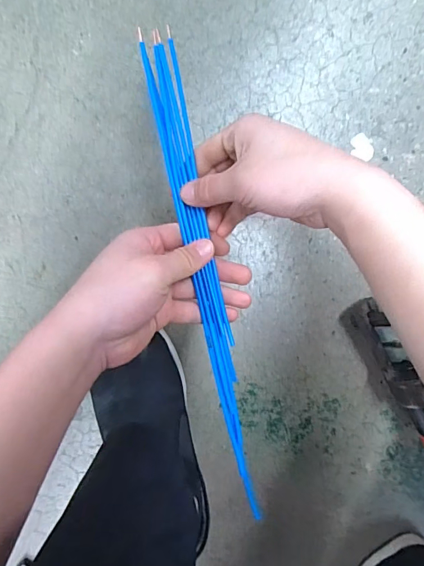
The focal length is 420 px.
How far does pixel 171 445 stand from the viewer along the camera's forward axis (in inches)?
16.67

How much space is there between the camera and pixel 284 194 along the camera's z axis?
0.289 meters

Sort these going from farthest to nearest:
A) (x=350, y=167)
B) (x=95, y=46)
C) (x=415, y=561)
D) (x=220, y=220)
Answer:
(x=415, y=561), (x=95, y=46), (x=220, y=220), (x=350, y=167)

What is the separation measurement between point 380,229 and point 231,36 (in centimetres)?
31.6

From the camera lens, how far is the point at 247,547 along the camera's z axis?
1.780ft

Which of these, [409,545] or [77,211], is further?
[409,545]

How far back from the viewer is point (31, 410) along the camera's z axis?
0.257 m

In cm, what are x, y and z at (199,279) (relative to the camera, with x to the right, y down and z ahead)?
(-1.0, -0.3, 35.0)

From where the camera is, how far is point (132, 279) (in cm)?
28.7

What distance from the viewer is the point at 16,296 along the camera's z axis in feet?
1.571

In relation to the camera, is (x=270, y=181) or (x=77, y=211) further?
(x=77, y=211)

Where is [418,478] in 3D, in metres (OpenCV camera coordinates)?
(0.269, 0.255, 0.544)

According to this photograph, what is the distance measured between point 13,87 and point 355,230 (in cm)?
39.9

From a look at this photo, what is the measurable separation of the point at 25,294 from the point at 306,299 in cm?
32.8

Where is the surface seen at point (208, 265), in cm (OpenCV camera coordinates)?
(-0.3, -1.4, 35.0)

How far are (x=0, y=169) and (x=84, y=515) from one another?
370 mm

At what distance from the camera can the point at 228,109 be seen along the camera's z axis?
1.527ft

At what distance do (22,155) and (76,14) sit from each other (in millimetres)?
161

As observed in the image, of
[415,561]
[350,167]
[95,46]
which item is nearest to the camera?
[350,167]

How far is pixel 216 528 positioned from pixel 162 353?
251 mm

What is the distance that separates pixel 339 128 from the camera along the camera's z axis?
0.476m

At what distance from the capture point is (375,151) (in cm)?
48.1

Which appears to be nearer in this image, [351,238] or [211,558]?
[351,238]
